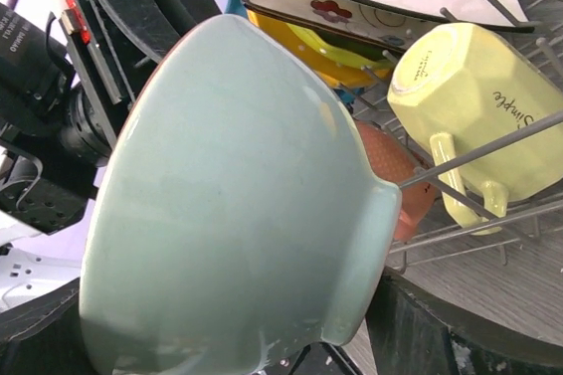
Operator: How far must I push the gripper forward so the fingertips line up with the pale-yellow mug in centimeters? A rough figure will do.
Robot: Around 13cm.
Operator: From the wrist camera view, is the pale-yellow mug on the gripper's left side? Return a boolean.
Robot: False
